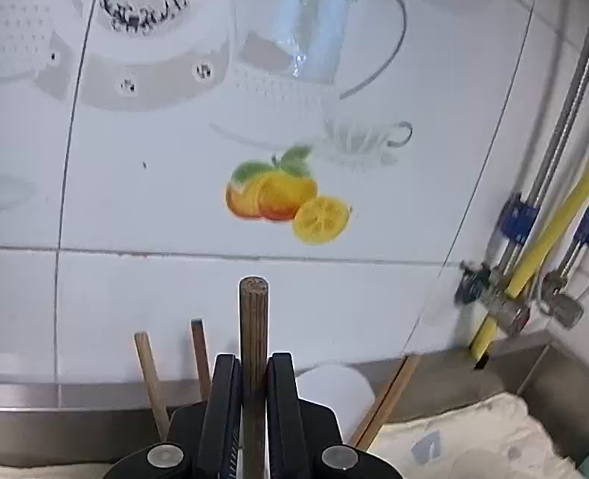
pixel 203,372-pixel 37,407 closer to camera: Pixel 37,407
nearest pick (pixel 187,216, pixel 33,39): Pixel 33,39
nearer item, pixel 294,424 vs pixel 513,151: Pixel 294,424
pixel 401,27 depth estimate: 28.0 centimeters
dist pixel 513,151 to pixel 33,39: 39.3 centimeters
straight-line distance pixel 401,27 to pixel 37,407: 35.6 centimeters
